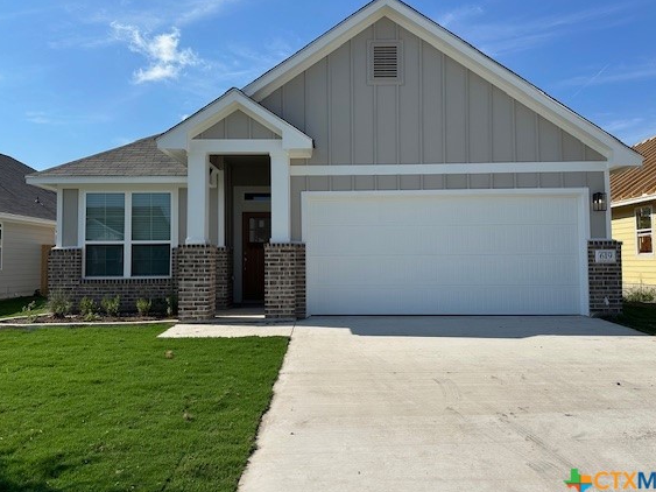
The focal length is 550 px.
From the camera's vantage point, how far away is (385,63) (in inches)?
425

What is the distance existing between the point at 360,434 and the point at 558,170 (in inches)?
310

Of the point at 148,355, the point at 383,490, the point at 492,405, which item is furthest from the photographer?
the point at 148,355

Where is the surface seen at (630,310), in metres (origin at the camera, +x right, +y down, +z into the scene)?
(6.34, 1.35, 11.46)

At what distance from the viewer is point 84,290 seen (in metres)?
11.8

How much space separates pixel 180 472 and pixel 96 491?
0.52 meters

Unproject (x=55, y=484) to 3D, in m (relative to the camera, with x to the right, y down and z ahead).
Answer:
(-1.75, 1.52, 3.54)

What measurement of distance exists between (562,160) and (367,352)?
586 cm

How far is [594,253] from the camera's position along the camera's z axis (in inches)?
410

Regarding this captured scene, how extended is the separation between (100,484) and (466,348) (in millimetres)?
5483

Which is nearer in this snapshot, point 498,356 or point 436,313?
point 498,356

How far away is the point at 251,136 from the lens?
10.0 meters

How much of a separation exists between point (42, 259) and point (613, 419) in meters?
18.6

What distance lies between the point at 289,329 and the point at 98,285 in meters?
5.02

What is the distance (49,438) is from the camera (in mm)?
4291

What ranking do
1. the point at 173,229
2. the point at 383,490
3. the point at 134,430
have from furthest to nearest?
the point at 173,229, the point at 134,430, the point at 383,490

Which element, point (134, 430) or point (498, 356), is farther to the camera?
point (498, 356)

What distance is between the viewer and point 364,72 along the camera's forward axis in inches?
424

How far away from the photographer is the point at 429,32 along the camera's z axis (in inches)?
416

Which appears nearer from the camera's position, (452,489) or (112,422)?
(452,489)

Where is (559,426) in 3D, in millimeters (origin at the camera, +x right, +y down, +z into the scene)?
(1990, 1544, 4720)

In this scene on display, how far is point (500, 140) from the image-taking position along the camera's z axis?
10.6 m

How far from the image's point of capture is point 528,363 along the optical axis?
6.90 metres
